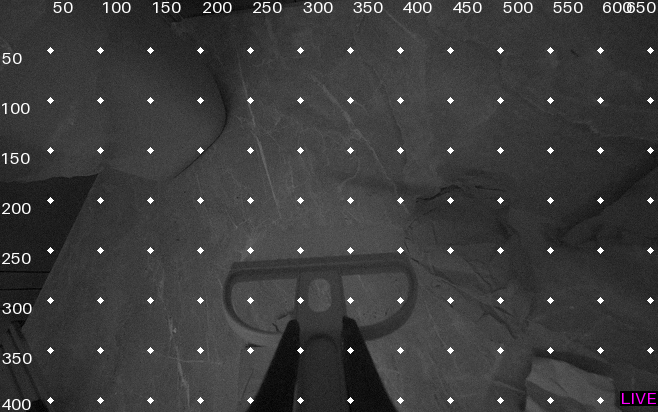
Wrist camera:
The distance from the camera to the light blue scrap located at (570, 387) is 15.6 cm.
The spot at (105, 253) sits 42.1 cm from the camera.
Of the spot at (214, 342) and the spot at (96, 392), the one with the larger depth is the spot at (96, 392).
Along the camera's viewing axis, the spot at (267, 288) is 27.2 cm out.
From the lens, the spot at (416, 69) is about 27.2 cm away.
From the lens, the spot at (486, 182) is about 19.9 cm away.
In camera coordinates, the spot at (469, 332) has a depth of 19.0 cm.
